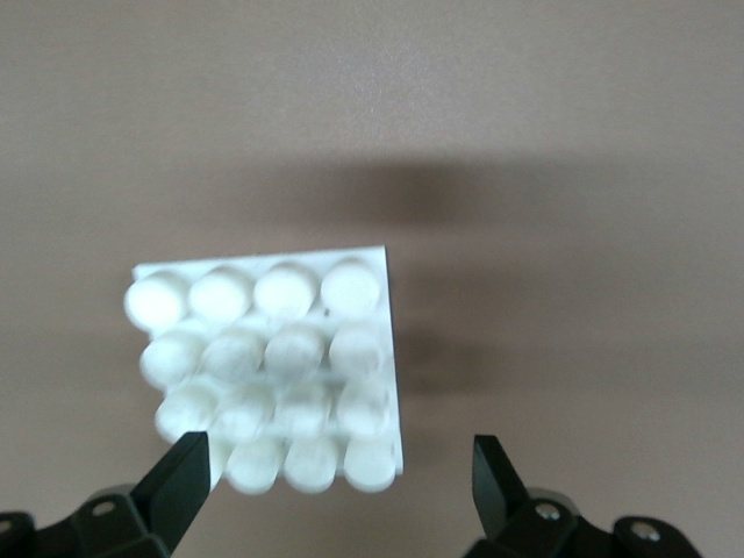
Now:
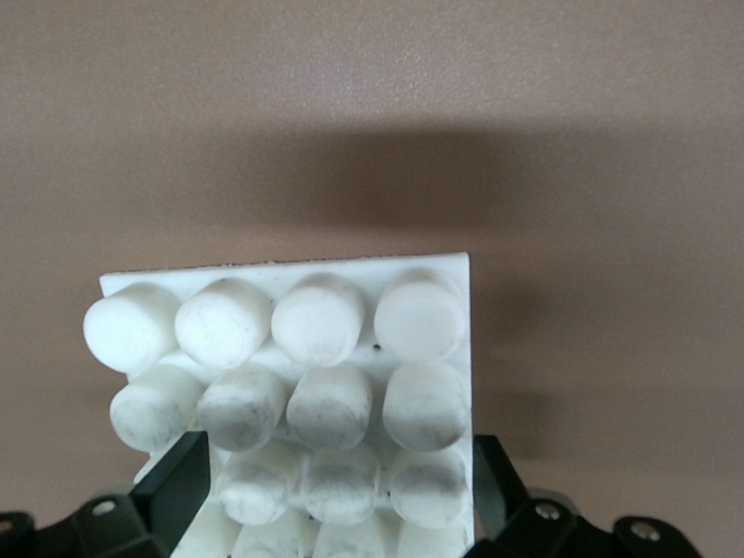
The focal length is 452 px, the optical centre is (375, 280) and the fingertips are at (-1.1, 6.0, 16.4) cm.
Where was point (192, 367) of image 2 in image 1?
[199, 328]
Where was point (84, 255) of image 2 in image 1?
[122, 250]
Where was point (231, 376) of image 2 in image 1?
[226, 333]
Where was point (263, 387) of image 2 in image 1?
[248, 341]
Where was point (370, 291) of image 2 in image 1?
[319, 271]
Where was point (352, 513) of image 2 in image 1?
[311, 426]
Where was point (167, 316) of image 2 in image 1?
[183, 292]
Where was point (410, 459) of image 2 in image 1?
[349, 388]
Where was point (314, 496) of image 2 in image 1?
[284, 419]
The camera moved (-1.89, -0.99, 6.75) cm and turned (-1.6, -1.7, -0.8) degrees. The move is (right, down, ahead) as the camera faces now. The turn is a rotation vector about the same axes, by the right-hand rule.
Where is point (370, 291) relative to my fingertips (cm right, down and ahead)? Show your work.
Same point in image 1: (319, 271)
Lens distortion: small
Without the rotation = (319, 271) rotated by (1.6, 1.7, 0.8) degrees = (333, 258)
Shift in x = 333 - 370 = -37 px
Pixels from centre = 333 - 375 = -42 px
Depth = (focal length × move right - pixels from centre × move ahead) / shift = (452 × (-1.89) - (-42) × 6.75) / (-37) = (-854.28 - (-283.5)) / (-37) = -570.78 / (-37) = 15.4 cm
Right of the camera = (x - centre x) × depth / focal length = (370 - 375) × 15.4 / 452 = -0.2 cm
Down from the camera = (y - centre y) × depth / focal length = (291 - 280) × 15.4 / 452 = 0.4 cm
From the fingertips = (right, down, depth) - fingertips = (-0.2, 0.4, 15.4) - (-1.1, 6.0, 16.4) = (0.9, -5.6, -1.0) cm
Between the fingers? no
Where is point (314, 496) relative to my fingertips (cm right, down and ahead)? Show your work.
Same point in image 1: (284, 419)
Lens distortion: small
Without the rotation = (284, 419) rotated by (1.6, 1.7, 0.8) degrees = (297, 403)
Shift in y = 403 - 496 = -93 px
Pixels from centre = 403 - 280 = 123 px
Depth = (focal length × move down - pixels from centre × move ahead) / shift = (452 × (-0.99) - 123 × 6.75) / (-93) = (-447.48 - 830.25) / (-93) = -1277.73 / (-93) = 13.7 cm
Right of the camera = (x - centre x) × depth / focal length = (314 - 375) × 13.7 / 452 = -1.8 cm
Down from the camera = (y - centre y) × depth / focal length = (496 - 280) × 13.7 / 452 = 6.5 cm
From the fingertips = (right, down, depth) - fingertips = (-1.8, 6.5, 13.7) - (-1.1, 6.0, 16.4) = (-0.7, 0.5, -2.7) cm
Between the fingers? maybe
